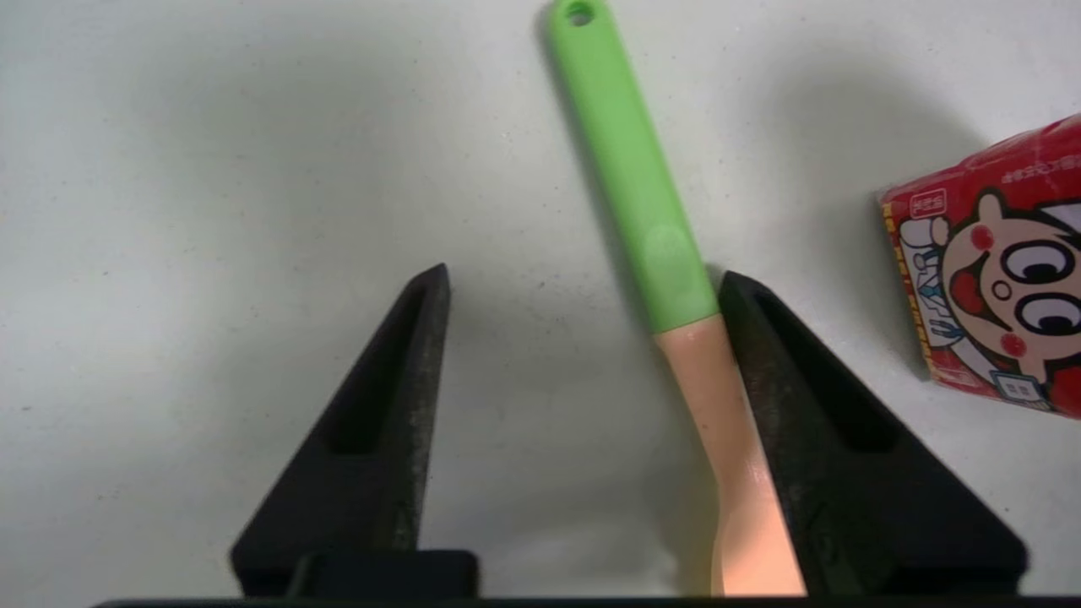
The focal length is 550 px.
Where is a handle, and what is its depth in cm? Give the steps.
Pixel: (591, 57)
Endpoints: (597, 171), (660, 149)
Apparent size = √((660 − 597)² + (171 − 149)²) = 67 px
Real size ≈ 1.5 cm
Depth = focal length × real size / apparent size = 550 × 1.5 / 67 = 12.3 cm
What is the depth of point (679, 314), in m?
0.12
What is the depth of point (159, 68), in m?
0.13
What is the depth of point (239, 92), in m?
0.13
